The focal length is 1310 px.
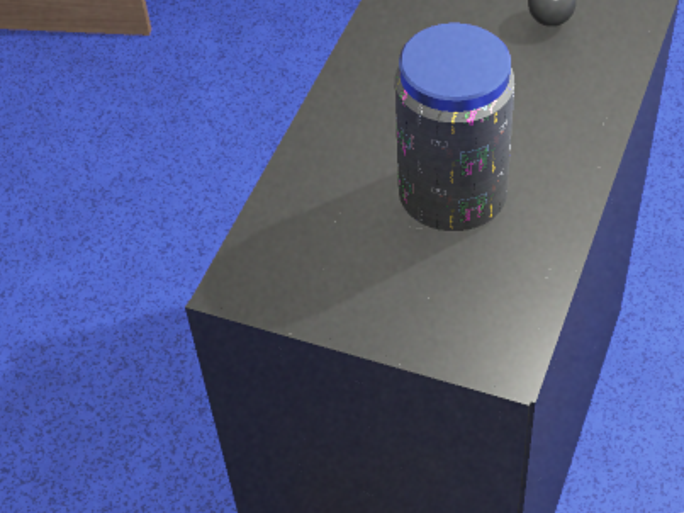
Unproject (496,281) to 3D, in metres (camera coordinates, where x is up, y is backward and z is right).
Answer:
(-0.019, -0.998, 0.118)

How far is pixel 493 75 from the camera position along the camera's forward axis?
931mm

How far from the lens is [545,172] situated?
1.065m

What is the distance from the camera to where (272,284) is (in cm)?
100.8

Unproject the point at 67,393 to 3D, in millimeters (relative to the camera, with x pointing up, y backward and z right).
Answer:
(-159, -1550, -317)

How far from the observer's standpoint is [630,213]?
4.325 feet

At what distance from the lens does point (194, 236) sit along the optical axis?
169.0cm

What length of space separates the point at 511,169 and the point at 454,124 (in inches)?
5.90

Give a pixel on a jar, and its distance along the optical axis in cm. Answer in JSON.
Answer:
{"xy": [454, 126], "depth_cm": 93.5}

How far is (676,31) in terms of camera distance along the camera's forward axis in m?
1.887

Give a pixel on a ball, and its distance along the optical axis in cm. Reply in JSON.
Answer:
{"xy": [552, 2], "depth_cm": 114.3}

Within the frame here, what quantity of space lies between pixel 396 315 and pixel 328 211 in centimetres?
11.6

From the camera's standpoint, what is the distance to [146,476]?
58.01 inches

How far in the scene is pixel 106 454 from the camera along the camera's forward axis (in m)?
1.495
